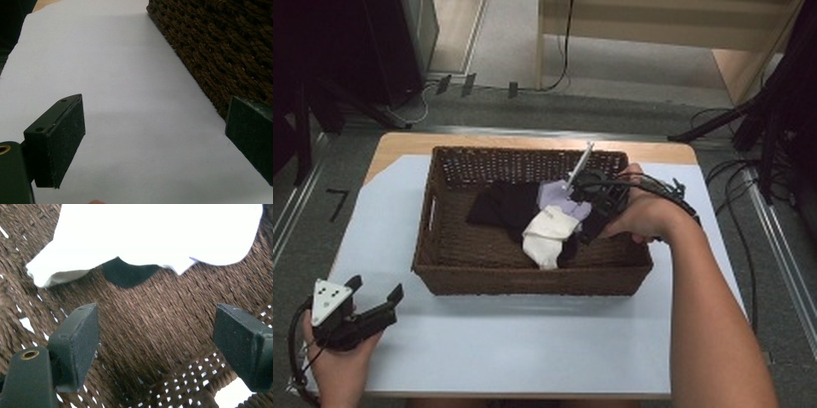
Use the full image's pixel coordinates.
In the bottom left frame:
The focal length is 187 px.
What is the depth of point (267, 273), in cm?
20.3
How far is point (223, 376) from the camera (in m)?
0.154
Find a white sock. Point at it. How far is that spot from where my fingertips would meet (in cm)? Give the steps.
Where the fingertips would meet: at (156, 317), depth ≈ 11.2 cm
White sock: at (153, 234), depth ≈ 17.2 cm
Ahead = object depth - fingertip depth = 17.2 - 11.2 = 6.0 cm
Right of the fingertips ≈ 0.2 cm
Down from the fingertips ≈ -7.3 cm
Distance = sqrt(ahead^2 + right^2 + down^2) = sqrt(6.0^2 + 0.2^2 + (-7.3)^2) = 9.5 cm
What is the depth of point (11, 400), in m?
0.048
